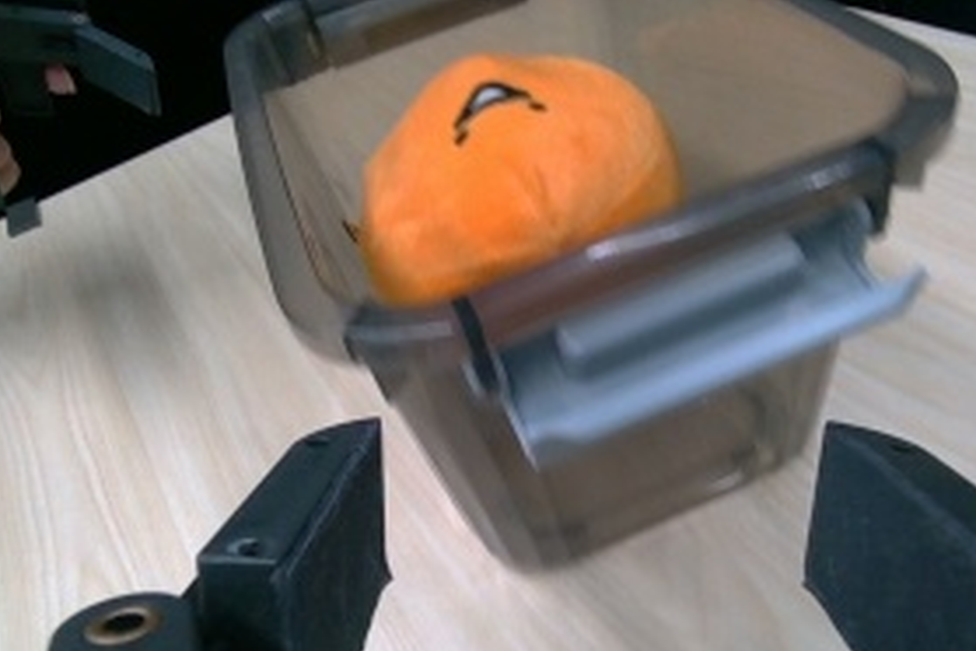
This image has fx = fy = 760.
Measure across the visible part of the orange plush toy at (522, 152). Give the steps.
Real size ≈ 10.7 cm
Opposite edges: (360, 219), (645, 102)
Size in the image = √((645 - 360)² + (219 - 102)²) = 308 px
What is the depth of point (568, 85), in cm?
25.6
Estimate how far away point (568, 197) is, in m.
0.231
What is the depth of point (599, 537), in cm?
24.7
